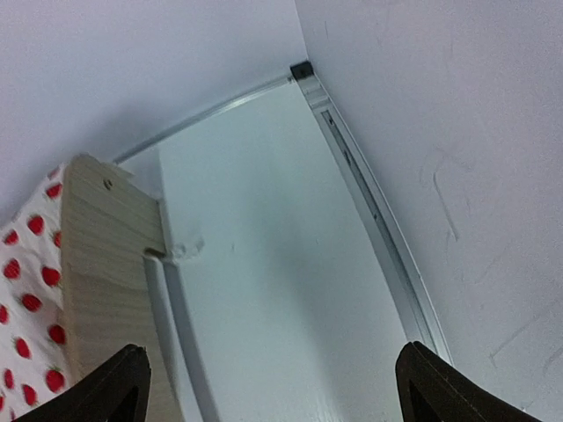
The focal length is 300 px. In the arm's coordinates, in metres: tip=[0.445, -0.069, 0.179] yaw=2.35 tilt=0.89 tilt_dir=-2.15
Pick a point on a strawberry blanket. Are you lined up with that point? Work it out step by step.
Strawberry blanket: at (33, 369)
Going straight down, the gripper lands at: (325, 342)
Offset right in the picture ~ -0.215 m
Offset up in the picture ~ -0.039 m
Picture right, in the arm's axes = (cos(yaw), sin(yaw)) = (cos(2.35), sin(2.35)) = (-0.703, 0.711)
Picture up, in the arm's axes = (-sin(yaw), cos(yaw)) = (-0.711, -0.703)
Move = offset right * picture right + offset up * picture up = -0.215 * (-0.703, 0.711) + (-0.039) * (-0.711, -0.703) = (0.179, -0.125) m
New position = tip + move = (0.445, -0.069) + (0.179, -0.125) = (0.624, -0.194) m
Distance to move = sqrt(0.179**2 + (-0.125)**2) = 0.218 m
Lined up (within 0.02 m)? 0.218 >= 0.02, so no
